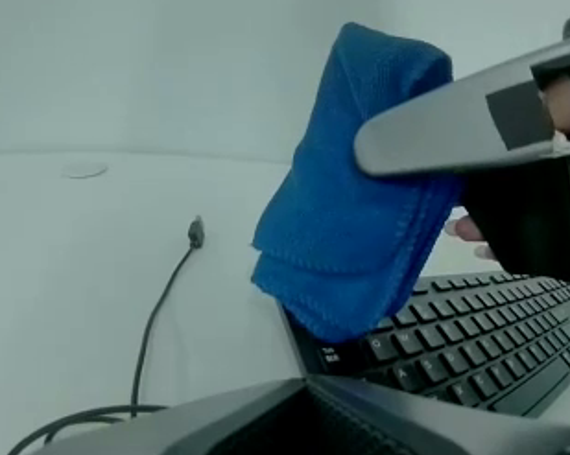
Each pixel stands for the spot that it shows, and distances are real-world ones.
the spot at [504, 358]–the spot at [327, 168] distance: 16.9 centimetres
the spot at [207, 347] camera range: 14.4 centimetres
farther target (the spot at [338, 153], the spot at [504, 358]): The spot at [504, 358]
direct distance the spot at [338, 153]–the spot at [146, 78]: 36.7 centimetres
